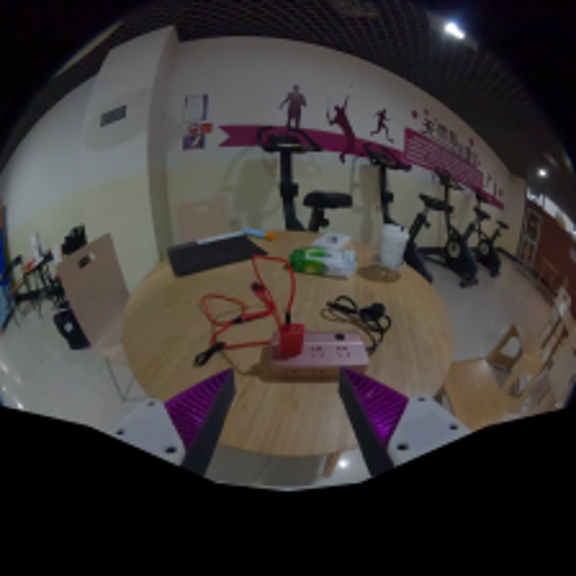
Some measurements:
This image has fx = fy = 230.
Is distance camera to the point at (428, 124) smaller than 1 m? Return JSON.
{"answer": false}
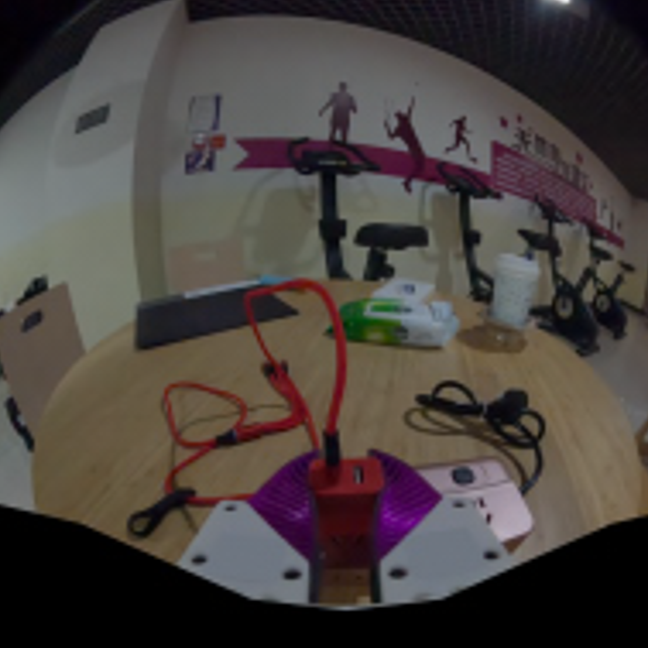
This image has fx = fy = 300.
Is distance camera to the point at (485, 389) smaller than 0.7 m? Return JSON.
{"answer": true}
